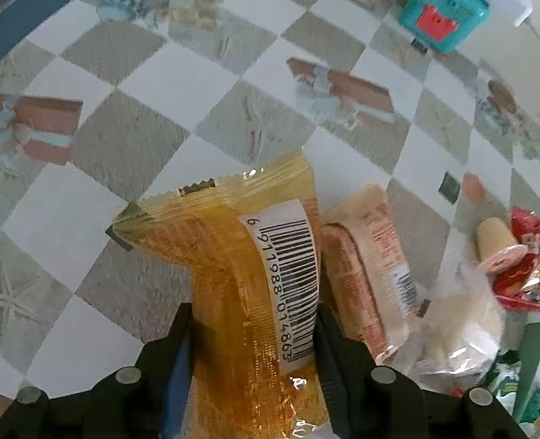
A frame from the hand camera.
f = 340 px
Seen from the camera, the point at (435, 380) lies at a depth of 7.9 in.
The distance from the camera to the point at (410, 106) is 10.6 in.
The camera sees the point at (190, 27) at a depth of 9.3 in.
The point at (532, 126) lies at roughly 13.2 in from the camera.
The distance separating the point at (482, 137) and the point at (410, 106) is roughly 3.8 in.
